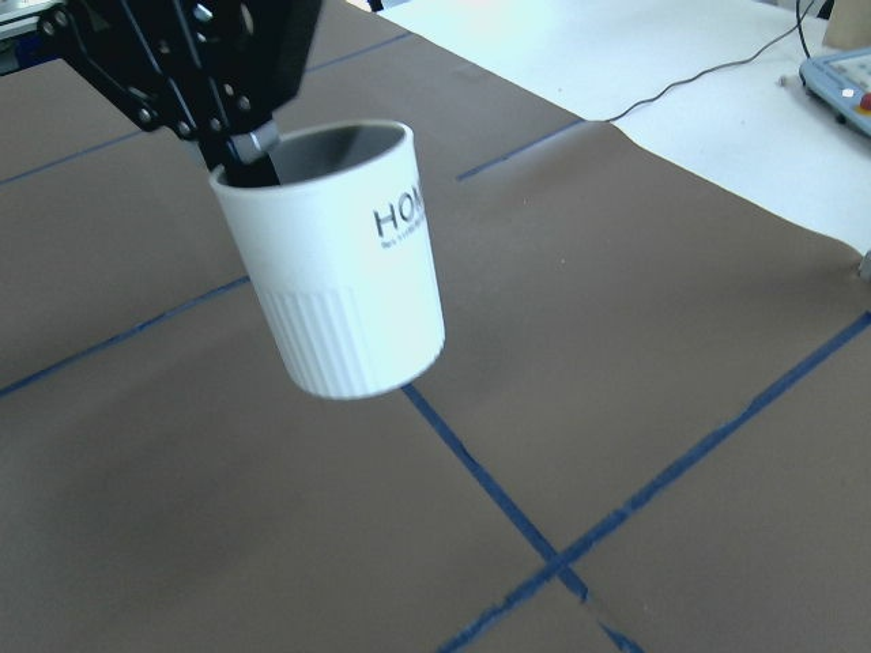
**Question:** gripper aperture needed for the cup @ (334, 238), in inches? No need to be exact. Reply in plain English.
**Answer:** Looks like 3 in.

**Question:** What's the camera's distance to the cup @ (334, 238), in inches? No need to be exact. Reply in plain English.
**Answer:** Looks like 10 in.

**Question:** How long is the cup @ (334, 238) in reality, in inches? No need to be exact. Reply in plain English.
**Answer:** Roughly 5 in.

